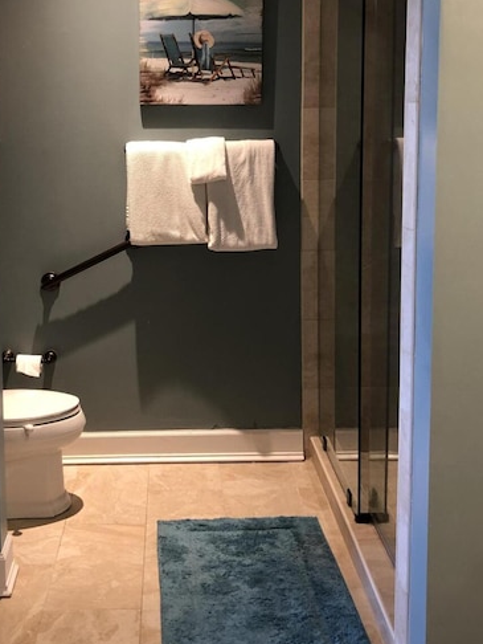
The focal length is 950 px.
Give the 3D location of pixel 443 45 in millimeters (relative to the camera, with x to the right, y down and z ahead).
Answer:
(421, -574, 1971)

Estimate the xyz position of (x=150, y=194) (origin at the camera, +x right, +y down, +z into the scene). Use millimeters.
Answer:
(-356, -498, 3664)

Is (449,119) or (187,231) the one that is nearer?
(449,119)

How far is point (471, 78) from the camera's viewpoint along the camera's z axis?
6.53 ft

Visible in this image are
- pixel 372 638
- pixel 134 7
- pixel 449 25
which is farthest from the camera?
pixel 134 7

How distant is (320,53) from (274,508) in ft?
5.75

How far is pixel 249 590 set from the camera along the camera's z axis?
2985 millimetres

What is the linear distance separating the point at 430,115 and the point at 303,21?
5.94ft

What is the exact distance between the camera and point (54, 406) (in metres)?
3.39

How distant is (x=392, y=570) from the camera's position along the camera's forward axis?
9.53ft

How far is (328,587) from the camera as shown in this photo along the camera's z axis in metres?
3.02

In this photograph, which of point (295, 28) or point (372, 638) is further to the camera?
point (295, 28)

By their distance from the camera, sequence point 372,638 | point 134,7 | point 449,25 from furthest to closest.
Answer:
point 134,7, point 372,638, point 449,25

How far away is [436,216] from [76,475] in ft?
7.52

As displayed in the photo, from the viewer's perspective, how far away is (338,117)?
360 centimetres

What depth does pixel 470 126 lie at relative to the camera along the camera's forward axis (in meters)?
2.01

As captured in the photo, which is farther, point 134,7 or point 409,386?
point 134,7

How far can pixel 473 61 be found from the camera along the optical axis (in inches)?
78.0

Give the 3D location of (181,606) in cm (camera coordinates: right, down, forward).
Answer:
(-18, 84, 289)

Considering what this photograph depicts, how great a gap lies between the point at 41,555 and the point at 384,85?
1889mm

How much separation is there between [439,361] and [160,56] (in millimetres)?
2027

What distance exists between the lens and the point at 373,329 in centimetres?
314

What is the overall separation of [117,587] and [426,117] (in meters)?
1.76
